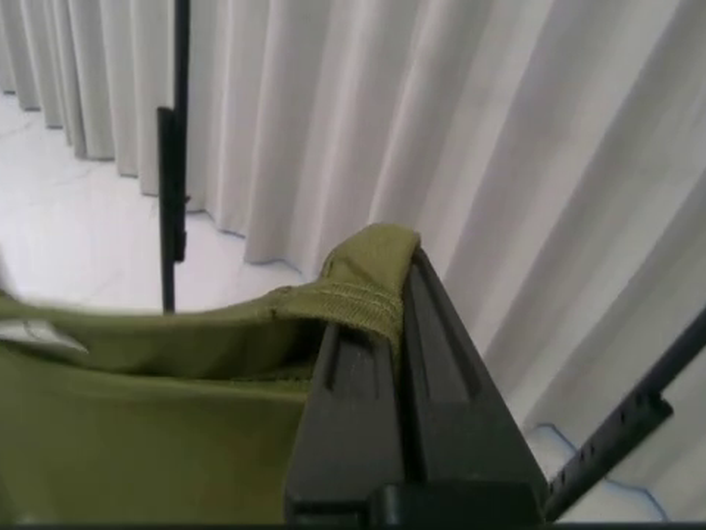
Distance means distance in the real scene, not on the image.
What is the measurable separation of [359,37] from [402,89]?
6.34 inches

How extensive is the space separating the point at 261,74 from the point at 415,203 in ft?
1.967

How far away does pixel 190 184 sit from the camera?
173.5 centimetres

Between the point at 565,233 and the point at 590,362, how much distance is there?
331mm

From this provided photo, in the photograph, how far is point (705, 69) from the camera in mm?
832

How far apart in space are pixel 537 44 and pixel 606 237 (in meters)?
0.424

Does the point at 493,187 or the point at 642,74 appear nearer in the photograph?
the point at 642,74

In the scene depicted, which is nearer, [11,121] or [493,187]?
[493,187]

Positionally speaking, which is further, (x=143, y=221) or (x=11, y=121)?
(x=11, y=121)

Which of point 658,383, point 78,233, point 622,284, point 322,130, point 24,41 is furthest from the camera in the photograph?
point 24,41

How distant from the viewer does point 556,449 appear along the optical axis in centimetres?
130.7

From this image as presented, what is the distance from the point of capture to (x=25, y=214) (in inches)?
62.46

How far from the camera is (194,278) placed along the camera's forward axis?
1.524 metres

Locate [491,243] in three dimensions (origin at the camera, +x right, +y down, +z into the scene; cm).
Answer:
(34.3, -5.3, 119.1)

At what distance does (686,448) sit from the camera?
1132 millimetres

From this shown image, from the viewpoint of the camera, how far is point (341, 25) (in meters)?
1.191

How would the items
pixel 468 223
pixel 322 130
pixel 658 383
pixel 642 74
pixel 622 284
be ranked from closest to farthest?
pixel 658 383 < pixel 642 74 < pixel 622 284 < pixel 468 223 < pixel 322 130

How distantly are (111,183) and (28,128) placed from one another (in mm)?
580

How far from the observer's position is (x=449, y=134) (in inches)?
45.28

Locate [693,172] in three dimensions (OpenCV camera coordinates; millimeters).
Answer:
(630, -170, 884)

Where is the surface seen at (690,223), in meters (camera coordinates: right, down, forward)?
(0.648, -0.081, 0.918)

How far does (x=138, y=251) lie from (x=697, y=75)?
1.538 m

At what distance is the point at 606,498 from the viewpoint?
1.225 m
